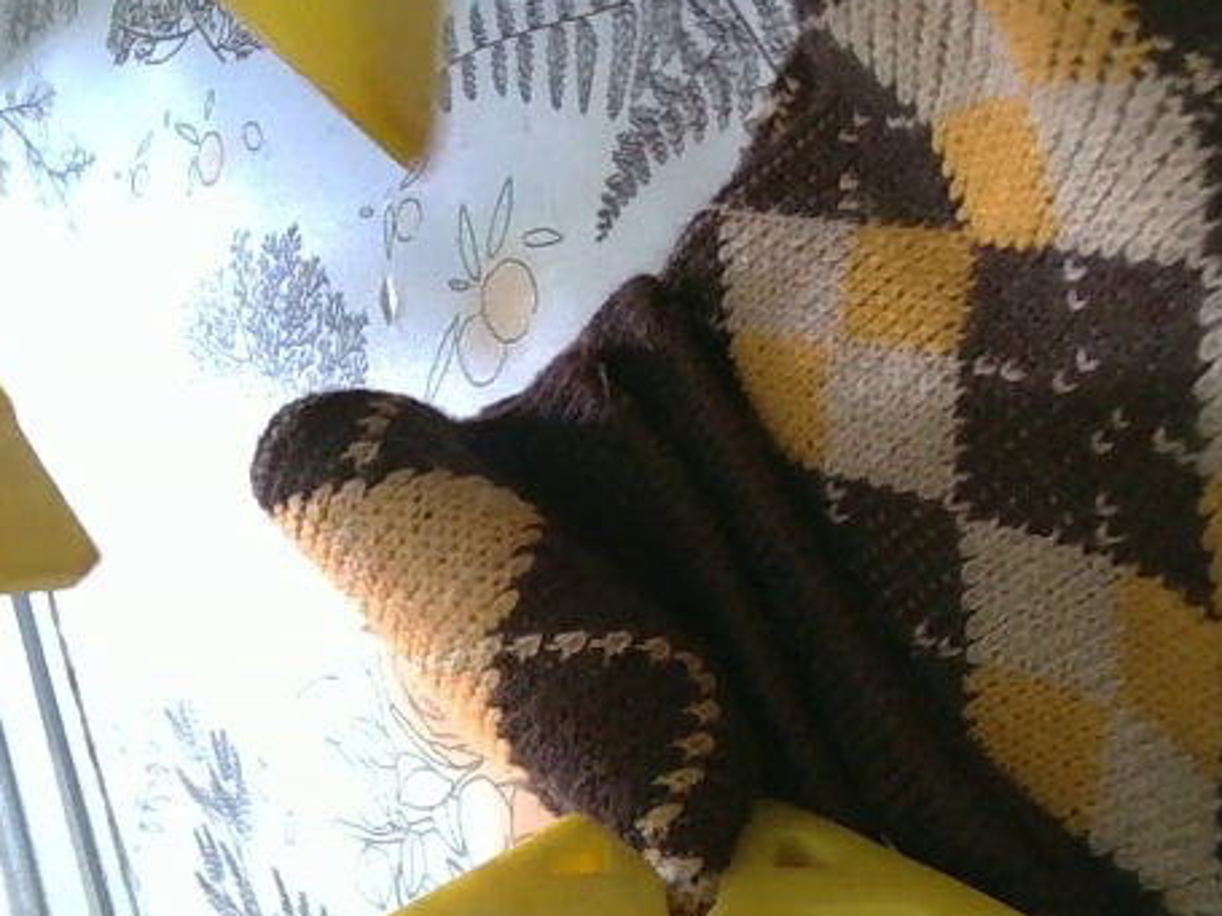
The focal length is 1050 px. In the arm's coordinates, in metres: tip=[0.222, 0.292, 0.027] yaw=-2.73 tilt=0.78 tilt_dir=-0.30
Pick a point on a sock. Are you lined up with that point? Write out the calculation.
Sock: at (611, 621)
Going straight down, the gripper lands at: (794, 810)
Gap right in the image ≈ 0.003 m
Gap up in the image ≈ 0.023 m
Image right, in the arm's axes = (cos(yaw), sin(yaw)) = (cos(-2.73), sin(-2.73)) = (-0.916, -0.400)
Image up, in the arm's axes = (-sin(yaw), cos(yaw)) = (0.400, -0.916)
Move = gap right × image right + gap up × image up = 0.003 × (-0.916, -0.400) + 0.023 × (0.400, -0.916) = (0.006, -0.022) m
New position = tip + move = (0.222, 0.292) + (0.006, -0.022) = (0.228, 0.270) m
Distance to move = √(0.006² + (-0.022)²) = 0.023 m
Lined up (within 0.02 m)? 0.023 ≥ 0.02, so no
